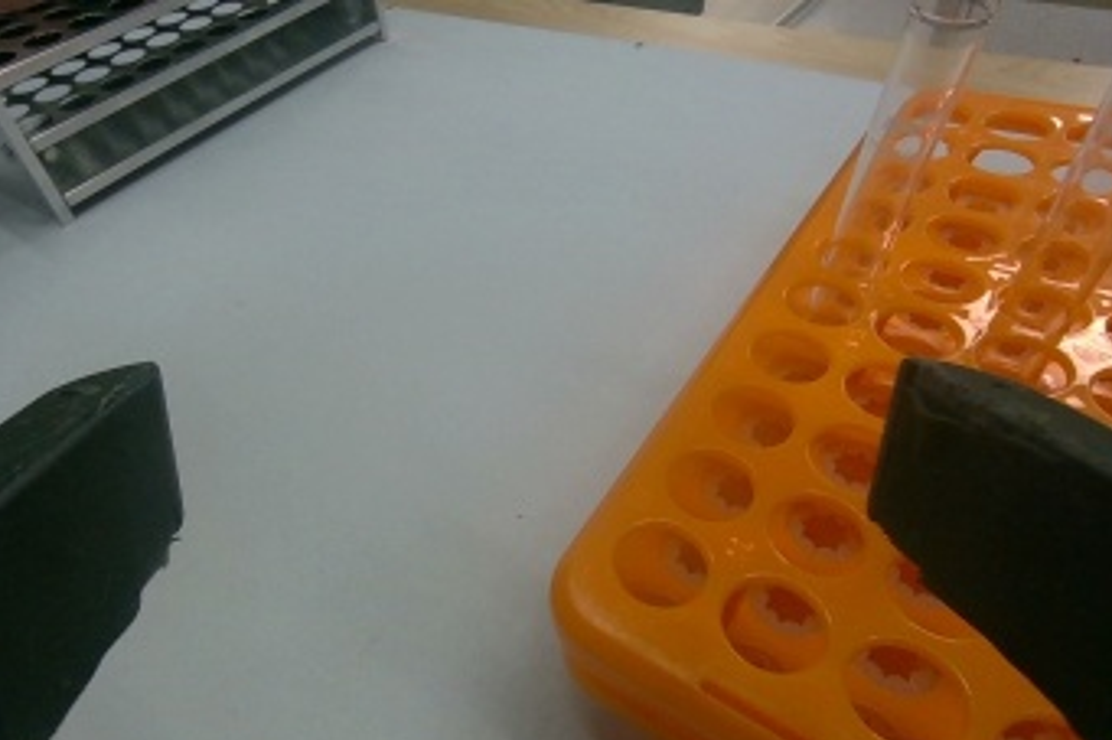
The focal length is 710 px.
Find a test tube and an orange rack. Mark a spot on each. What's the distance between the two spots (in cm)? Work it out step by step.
Test tube: pixel (869, 239), depth: about 18.7 cm
Orange rack: pixel (758, 630), depth: about 13.4 cm
Gap across the image: about 10.0 cm
Depth gap = 18.7 - 13.4 = 5.3 cm
Distance = sqrt(gap across the image^2 + depth gap^2) = sqrt(10.0^2 + 5.3^2) = 11.3 cm
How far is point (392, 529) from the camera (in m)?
0.21
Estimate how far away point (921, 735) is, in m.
0.12
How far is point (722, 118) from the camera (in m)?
0.35
